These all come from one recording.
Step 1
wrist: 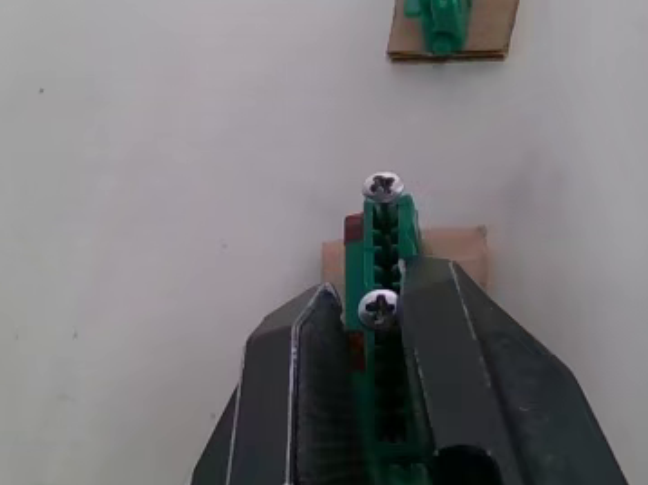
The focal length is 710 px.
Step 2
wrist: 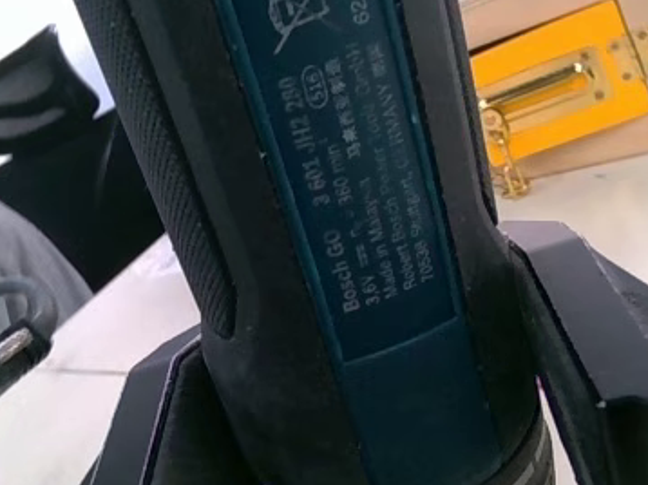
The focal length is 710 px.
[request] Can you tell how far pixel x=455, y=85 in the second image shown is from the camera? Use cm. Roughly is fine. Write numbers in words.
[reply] Six centimetres.
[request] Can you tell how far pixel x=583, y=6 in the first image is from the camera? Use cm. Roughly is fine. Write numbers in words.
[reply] Fourteen centimetres.
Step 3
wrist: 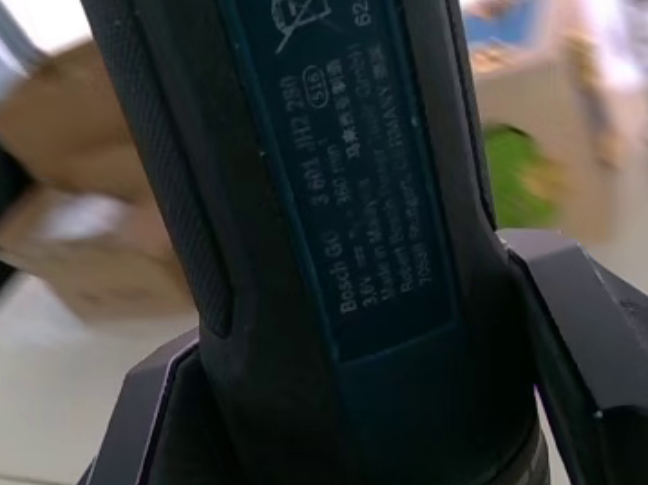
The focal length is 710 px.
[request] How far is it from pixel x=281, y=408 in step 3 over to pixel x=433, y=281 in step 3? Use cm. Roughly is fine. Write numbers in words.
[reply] Two centimetres.
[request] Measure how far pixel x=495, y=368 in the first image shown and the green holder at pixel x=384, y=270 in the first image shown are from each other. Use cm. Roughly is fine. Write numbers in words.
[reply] Four centimetres.
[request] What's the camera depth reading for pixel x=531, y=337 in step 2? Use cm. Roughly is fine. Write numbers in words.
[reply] Seven centimetres.
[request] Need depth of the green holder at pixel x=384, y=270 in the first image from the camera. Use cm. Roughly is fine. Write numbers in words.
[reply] Eleven centimetres.
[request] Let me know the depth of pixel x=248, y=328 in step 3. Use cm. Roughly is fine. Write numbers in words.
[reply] Seven centimetres.
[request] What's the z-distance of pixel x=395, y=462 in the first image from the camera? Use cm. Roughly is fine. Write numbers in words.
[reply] Ten centimetres.
